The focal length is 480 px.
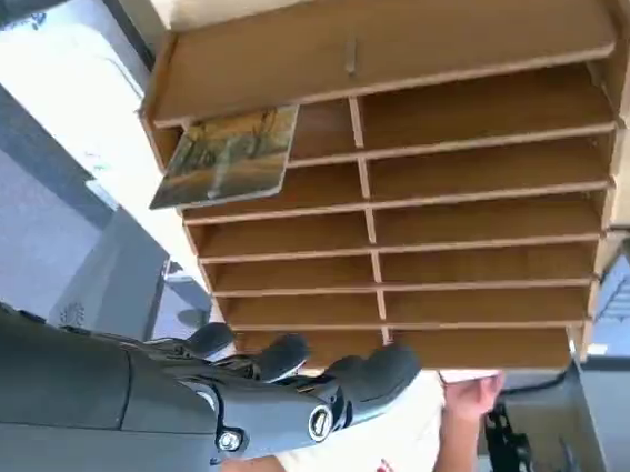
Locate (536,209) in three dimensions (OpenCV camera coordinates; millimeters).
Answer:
(104, -12, 237)

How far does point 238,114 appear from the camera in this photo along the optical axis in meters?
0.22

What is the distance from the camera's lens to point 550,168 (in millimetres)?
220

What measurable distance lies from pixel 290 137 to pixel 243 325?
14.1 centimetres

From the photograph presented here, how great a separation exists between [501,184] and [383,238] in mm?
59

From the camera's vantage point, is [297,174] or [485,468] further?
[485,468]

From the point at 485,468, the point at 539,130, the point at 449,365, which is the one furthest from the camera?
the point at 485,468

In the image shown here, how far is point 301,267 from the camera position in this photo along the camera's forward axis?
0.28m

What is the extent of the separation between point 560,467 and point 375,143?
7.032 feet

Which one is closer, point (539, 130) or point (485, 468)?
point (539, 130)

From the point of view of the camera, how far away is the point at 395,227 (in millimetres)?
249

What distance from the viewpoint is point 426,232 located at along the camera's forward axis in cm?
24.3

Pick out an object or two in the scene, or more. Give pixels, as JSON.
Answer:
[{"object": "picture card", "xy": [229, 157]}]

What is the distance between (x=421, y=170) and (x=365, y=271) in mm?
64

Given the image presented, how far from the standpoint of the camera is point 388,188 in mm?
234

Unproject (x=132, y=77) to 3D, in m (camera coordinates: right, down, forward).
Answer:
(-0.099, -0.086, 0.254)

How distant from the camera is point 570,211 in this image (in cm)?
23.3

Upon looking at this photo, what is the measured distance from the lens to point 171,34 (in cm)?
25.7
